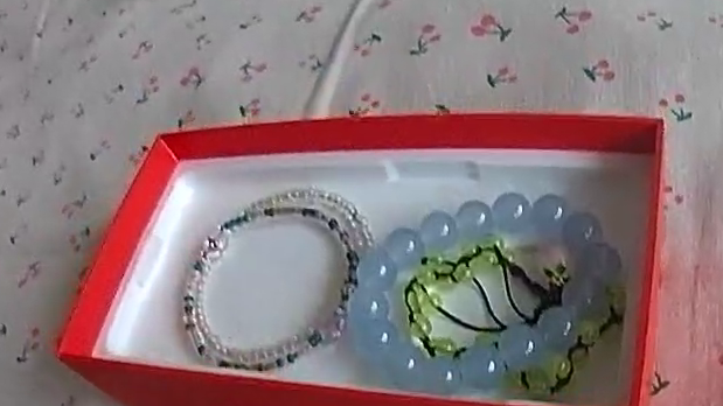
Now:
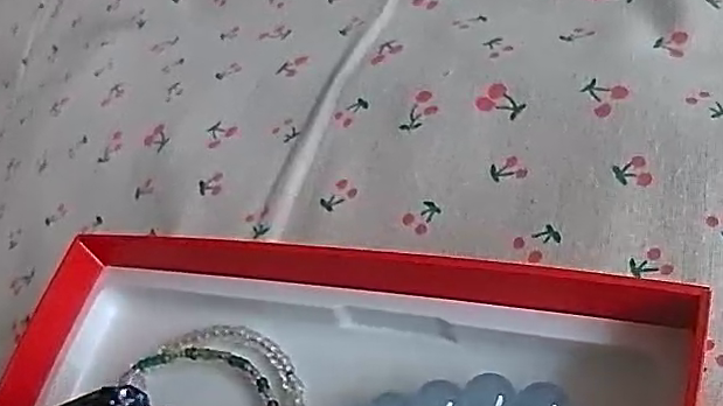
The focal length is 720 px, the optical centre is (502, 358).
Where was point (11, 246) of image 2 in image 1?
[56, 182]
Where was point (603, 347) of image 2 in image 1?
[593, 169]
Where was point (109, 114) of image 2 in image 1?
[141, 65]
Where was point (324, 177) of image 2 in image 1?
[350, 94]
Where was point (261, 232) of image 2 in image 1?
hidden
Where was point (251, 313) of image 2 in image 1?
[314, 178]
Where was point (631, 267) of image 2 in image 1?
hidden
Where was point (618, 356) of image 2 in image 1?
[602, 174]
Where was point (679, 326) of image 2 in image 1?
[644, 150]
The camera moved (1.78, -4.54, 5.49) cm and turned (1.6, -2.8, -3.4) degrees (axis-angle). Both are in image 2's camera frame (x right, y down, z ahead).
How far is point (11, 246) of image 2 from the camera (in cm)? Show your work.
In image 1: (56, 182)
Lens distortion: too large to triangulate
Depth ≈ 28.8 cm
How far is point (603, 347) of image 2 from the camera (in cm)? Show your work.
In image 1: (593, 169)
Lens distortion: small
Corrected for the turn = (593, 169) rotated by (-1.6, 2.8, 3.4) degrees = (639, 196)
Disparity in y = 196 - 347 = -151 px
Pixels from centre = 196 - 358 = -162 px
Depth = (focal length * move down - pixels from centre * move ahead) / disparity = (720 * (-4.54) - (-162) * 5.49) / (-151) = (-3268.8 - (-889.38)) / (-151) = -2379.42 / (-151) = 15.8 cm
